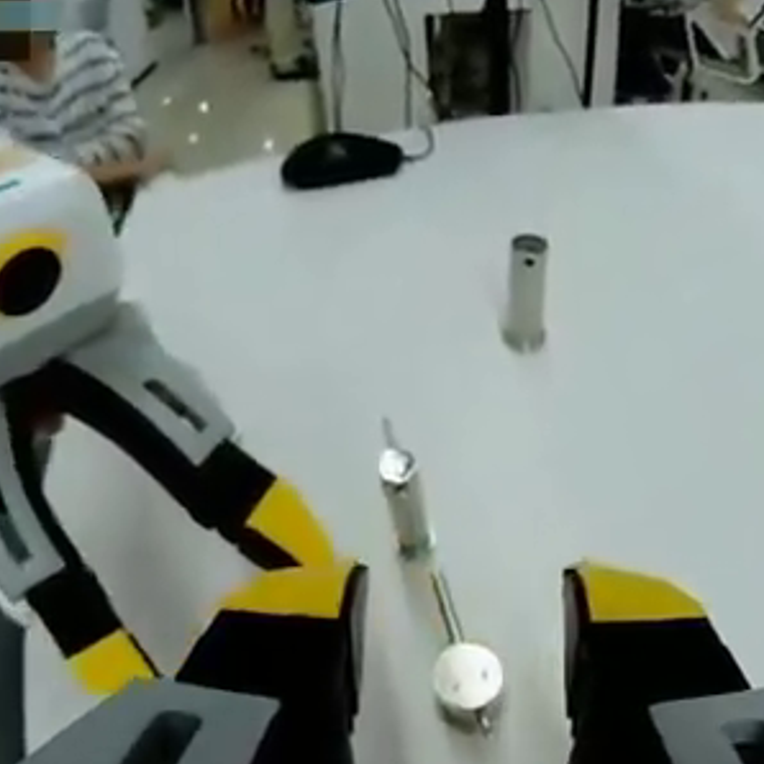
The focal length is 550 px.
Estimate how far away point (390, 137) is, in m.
0.53
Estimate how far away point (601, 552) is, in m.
0.21
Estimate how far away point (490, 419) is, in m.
0.27
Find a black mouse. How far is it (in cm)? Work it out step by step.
Position in the image: (332, 160)
Endpoints: (279, 169), (398, 147)
Size in pixels = √((398 − 279)² + (169 − 147)²) = 121 px
Real size ≈ 10.8 cm
Depth = focal length × real size ÷ size in pixels = 550 × 10.8 ÷ 121 = 49.1 cm
